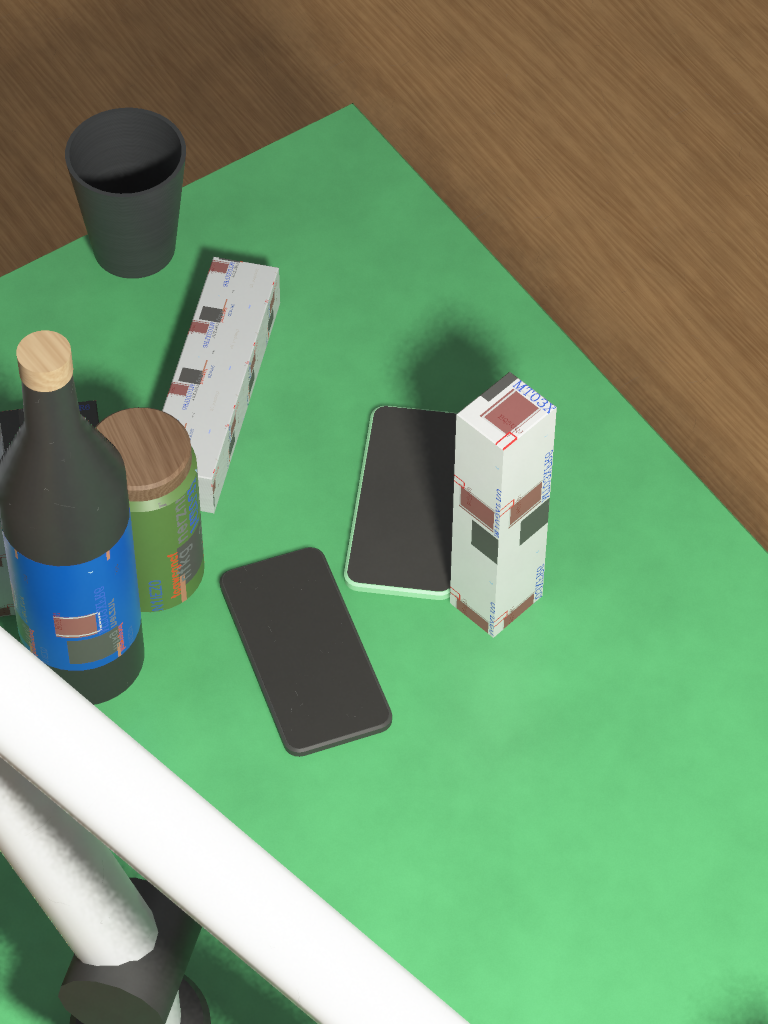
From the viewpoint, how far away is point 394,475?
2061 mm

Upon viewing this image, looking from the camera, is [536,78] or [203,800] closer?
[203,800]

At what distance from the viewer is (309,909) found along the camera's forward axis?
4.968 ft

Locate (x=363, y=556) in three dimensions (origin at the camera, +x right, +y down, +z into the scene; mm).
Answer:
(-13, 28, 2023)

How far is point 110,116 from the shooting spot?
6.995 feet

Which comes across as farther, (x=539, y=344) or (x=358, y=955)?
(x=539, y=344)

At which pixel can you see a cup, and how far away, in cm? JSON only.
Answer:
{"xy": [128, 188], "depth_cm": 218.0}

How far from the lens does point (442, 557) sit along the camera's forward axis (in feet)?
6.635

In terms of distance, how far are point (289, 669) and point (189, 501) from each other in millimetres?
126

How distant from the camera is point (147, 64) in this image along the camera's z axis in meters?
3.557

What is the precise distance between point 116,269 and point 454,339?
0.776 feet

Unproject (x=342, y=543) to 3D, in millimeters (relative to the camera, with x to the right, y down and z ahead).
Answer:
(-27, 20, 2039)

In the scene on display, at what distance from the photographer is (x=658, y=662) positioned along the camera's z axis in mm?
1985

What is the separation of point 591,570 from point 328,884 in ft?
0.928

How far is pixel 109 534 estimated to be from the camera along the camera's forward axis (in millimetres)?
1840

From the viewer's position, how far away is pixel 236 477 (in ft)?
6.792

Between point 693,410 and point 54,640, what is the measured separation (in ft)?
4.807

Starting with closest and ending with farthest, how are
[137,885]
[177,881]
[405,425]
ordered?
[177,881] < [137,885] < [405,425]
